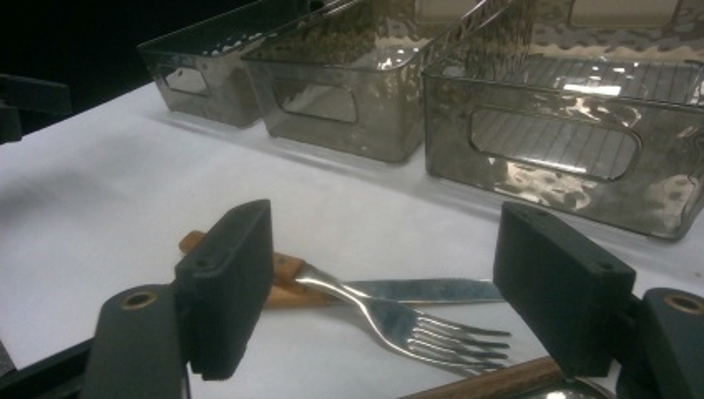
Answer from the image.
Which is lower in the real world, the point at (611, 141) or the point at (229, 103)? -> point at (229, 103)
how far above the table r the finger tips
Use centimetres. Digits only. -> 8.6
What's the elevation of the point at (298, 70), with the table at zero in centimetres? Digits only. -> 7.2
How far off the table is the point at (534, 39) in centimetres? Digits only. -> 1.9
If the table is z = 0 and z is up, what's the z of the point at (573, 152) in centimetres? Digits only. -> 4.4
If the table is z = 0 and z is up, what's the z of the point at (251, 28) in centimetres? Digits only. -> 4.7
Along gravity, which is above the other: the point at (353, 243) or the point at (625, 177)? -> point at (625, 177)
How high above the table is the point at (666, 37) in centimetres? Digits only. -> 2.6
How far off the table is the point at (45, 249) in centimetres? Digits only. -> 0.0
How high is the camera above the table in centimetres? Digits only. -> 16.3
